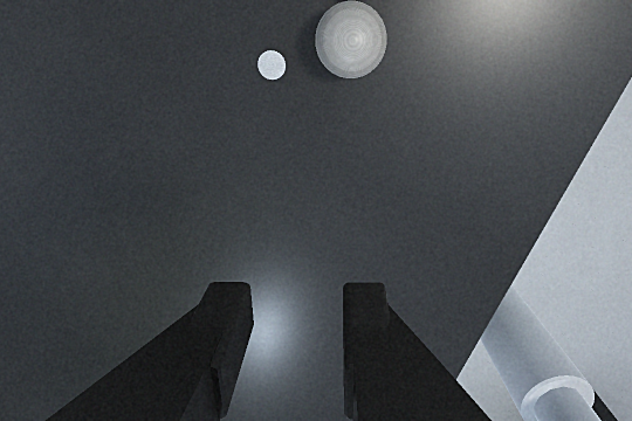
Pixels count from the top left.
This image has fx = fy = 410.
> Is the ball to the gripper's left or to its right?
right
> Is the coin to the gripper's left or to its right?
left
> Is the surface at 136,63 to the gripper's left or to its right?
left
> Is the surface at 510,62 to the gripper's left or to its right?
right
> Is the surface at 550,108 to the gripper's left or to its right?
right
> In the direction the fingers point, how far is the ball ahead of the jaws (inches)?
9.2 inches
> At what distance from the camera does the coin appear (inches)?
13.9 inches
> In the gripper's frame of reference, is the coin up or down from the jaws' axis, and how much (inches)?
up by 1.8 inches
